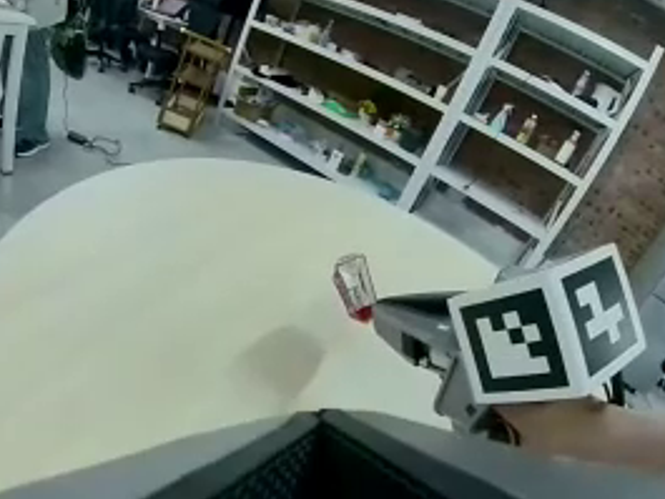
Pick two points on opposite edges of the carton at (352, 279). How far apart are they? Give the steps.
Physical size ≈ 6.7 cm
Endpoints: (346, 254), (363, 322)
Size in the image = √((363 − 346)² + (322 − 254)²) = 70 px
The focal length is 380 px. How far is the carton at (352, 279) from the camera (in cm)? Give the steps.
Distance = focal length × physical size ÷ size in the image = 380 × 6.7 ÷ 70 = 36.4 cm
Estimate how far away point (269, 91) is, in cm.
342.4
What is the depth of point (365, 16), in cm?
290.1
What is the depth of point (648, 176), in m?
2.272
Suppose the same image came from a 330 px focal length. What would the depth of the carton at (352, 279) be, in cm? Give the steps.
Distance = focal length × physical size ÷ size in the image = 330 × 6.7 ÷ 70 = 31.6 cm
